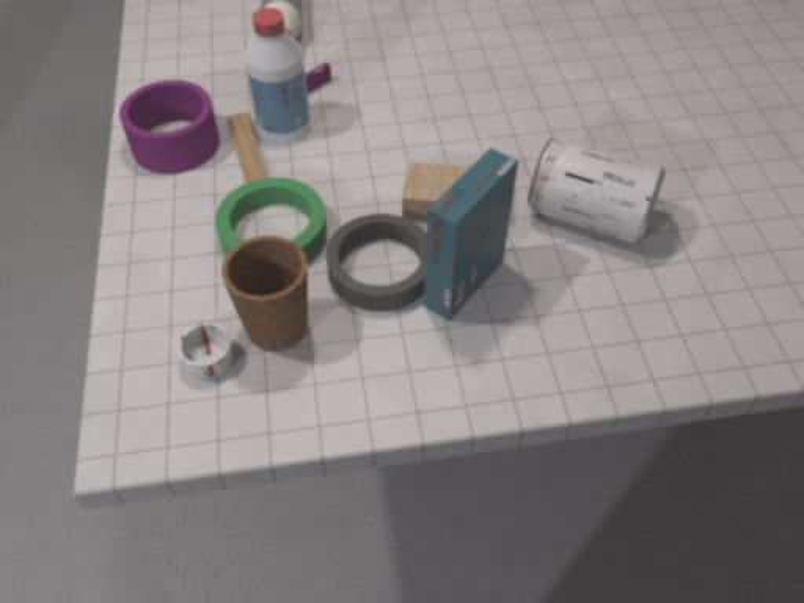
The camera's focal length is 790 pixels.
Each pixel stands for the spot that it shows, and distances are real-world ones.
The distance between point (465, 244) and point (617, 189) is 16.5 cm.
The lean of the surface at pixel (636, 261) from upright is 90°.
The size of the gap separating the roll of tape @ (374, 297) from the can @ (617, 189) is 10.2 cm.
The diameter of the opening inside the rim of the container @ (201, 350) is 3.8 cm.
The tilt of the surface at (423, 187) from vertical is 90°.
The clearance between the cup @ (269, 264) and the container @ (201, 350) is 1.3 cm.
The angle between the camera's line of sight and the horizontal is 52°.
